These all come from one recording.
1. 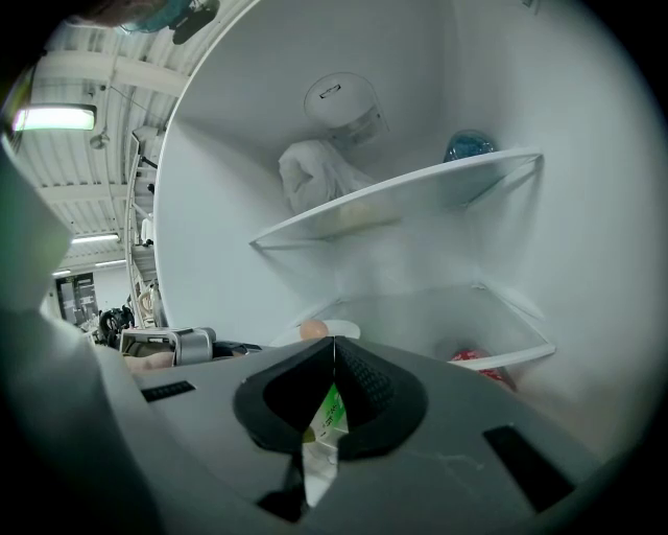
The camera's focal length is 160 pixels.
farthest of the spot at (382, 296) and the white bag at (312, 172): spot at (382, 296)
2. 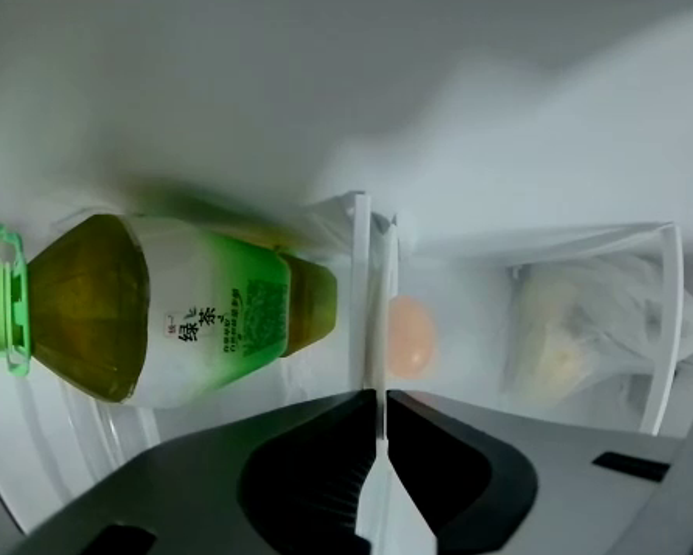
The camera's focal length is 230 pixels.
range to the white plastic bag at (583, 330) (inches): 8
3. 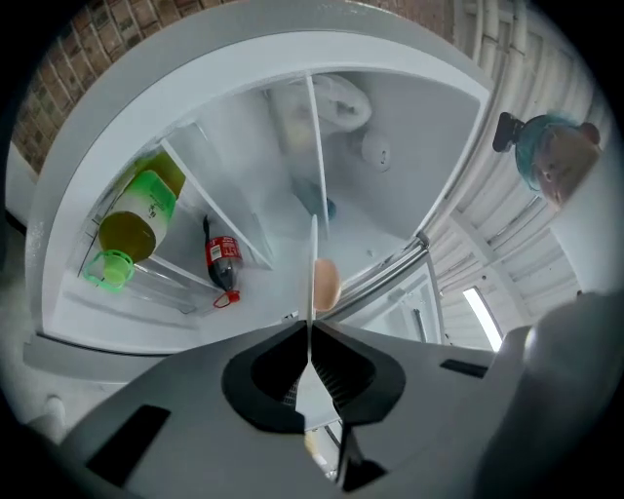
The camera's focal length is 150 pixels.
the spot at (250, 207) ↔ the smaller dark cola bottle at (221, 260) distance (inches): 11
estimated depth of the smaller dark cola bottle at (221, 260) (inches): 14
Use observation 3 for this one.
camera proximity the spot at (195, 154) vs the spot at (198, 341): spot at (195, 154)
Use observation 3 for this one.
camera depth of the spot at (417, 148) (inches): 9
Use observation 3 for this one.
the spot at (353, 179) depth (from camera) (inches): 20
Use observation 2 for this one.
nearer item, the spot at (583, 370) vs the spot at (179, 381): spot at (179, 381)
